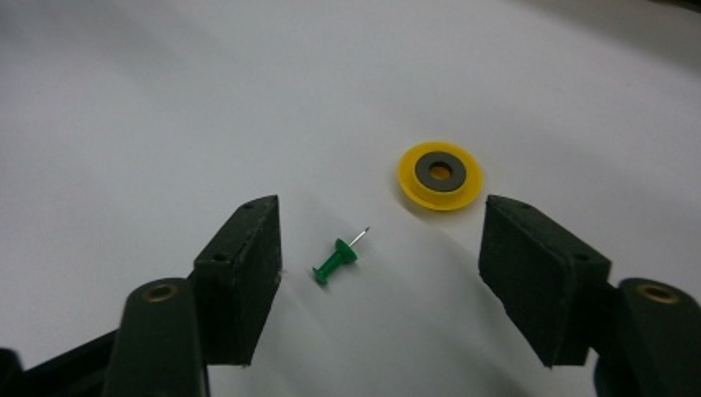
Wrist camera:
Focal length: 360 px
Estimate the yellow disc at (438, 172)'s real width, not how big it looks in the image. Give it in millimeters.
29mm
